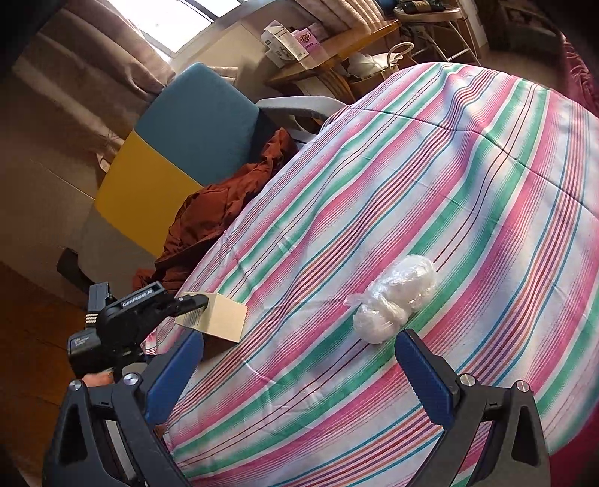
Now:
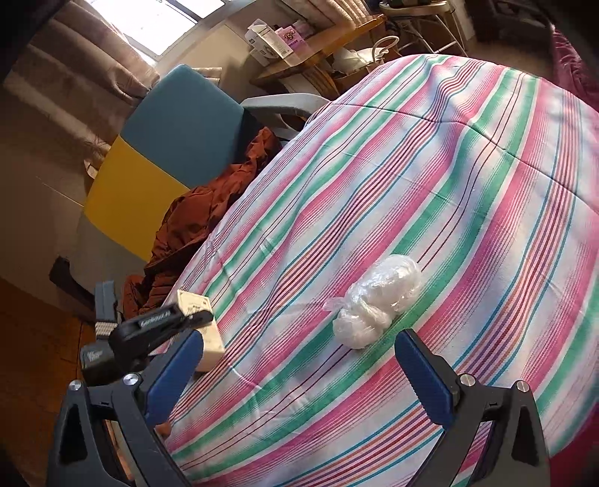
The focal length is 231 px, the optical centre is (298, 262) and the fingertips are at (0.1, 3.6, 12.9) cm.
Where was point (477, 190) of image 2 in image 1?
[489, 197]
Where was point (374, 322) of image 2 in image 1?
[393, 318]
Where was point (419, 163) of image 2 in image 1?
[435, 169]
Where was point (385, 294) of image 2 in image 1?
[404, 291]
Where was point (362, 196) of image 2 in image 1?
[380, 199]
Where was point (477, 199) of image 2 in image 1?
[489, 206]
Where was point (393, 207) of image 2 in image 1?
[410, 211]
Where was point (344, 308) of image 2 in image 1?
[365, 304]
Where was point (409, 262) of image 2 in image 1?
[426, 262]
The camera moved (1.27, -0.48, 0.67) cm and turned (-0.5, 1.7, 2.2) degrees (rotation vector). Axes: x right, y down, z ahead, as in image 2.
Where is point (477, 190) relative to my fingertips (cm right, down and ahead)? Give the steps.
Same point in image 1: (489, 197)
Lens distortion: too large to triangulate
Estimated depth ≈ 14.3 cm
Right of the camera ≈ 15.0 cm
Down from the camera ≈ -6.0 cm
From the fingertips = (right, down, depth) - fingertips = (15.0, -6.0, 14.3) - (0.1, 3.6, 12.9) = (14.9, -9.6, 1.4) cm
Would closing now pinch that exact spot? no
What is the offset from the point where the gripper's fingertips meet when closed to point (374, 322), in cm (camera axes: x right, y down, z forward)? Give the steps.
Same point in image 1: (393, 318)
Lens distortion: too large to triangulate
Estimated depth ≈ 14.5 cm
Right of the camera ≈ 5.1 cm
Down from the camera ≈ 4.0 cm
From the fingertips = (right, down, depth) - fingertips = (5.1, 4.0, 14.5) - (0.1, 3.6, 12.9) = (5.0, 0.4, 1.6) cm
Would closing now pinch that exact spot? maybe
